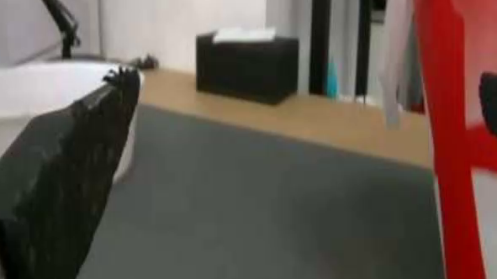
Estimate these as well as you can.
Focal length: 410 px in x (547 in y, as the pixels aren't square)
Q1. What is the maximum extent of the black tissue box at pixel (258,71)?
A1. roughly 0.23 m

Q2. the depth at the black tissue box at pixel (258,71)?
A2. roughly 0.86 m

